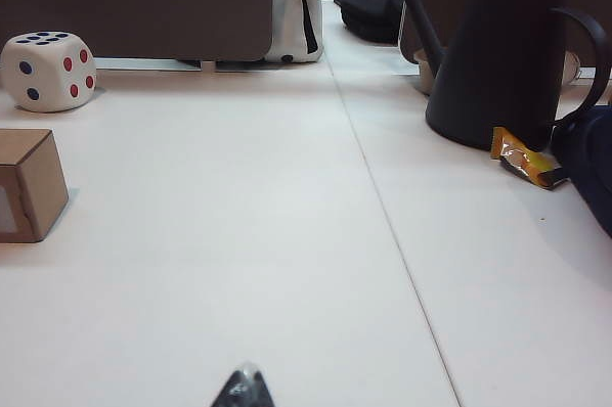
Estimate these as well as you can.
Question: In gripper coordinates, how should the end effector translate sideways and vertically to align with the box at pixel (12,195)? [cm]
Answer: left: 19.6 centimetres, then down: 9.7 centimetres

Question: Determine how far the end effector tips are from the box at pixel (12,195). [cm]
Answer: 31.0 centimetres

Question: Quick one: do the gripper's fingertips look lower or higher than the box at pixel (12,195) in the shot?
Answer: lower

